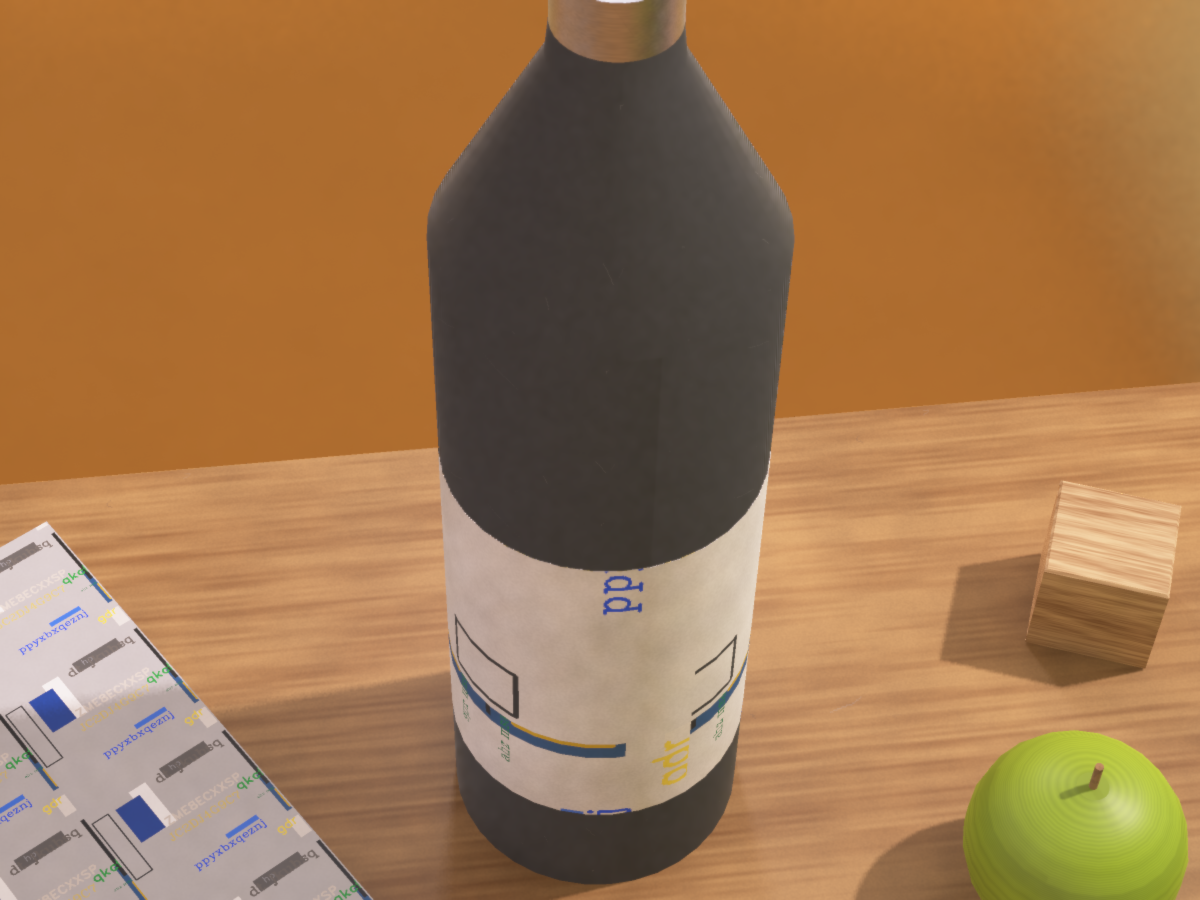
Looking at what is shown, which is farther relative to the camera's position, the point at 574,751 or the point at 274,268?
the point at 274,268

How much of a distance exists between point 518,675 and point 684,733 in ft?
0.18

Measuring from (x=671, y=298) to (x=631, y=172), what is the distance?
31 mm

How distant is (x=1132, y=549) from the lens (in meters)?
0.73

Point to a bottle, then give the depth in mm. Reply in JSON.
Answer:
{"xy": [604, 442], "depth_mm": 536}

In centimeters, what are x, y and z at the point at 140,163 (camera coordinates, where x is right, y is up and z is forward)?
(-21.7, 13.5, 107.4)

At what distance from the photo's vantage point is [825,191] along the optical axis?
1.15 m

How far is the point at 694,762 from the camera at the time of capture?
0.66 meters

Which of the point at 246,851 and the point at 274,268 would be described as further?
the point at 274,268

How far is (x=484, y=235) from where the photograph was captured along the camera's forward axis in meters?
0.52

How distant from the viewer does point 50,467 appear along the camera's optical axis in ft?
4.02

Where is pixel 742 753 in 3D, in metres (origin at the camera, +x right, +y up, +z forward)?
(0.045, -0.096, 0.722)

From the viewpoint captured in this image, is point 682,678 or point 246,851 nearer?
point 682,678

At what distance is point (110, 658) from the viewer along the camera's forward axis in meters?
0.72

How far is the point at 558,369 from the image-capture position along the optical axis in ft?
1.70

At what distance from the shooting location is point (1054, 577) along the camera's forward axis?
0.72 metres

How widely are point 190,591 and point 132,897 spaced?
0.416 ft

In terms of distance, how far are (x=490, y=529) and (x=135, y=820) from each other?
0.583ft
